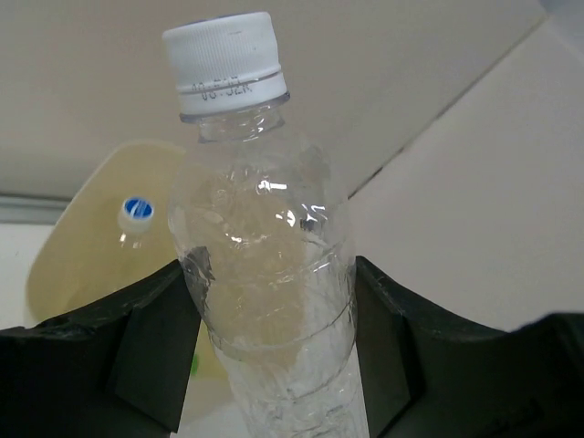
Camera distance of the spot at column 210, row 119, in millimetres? 104 millimetres
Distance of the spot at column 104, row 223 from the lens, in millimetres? 319 millimetres
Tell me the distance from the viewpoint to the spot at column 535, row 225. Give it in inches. 20.6 inches
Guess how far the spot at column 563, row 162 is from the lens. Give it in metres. 0.502 metres
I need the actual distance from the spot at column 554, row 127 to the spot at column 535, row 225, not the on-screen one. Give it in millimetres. 145 millimetres
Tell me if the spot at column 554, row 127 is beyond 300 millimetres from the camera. yes
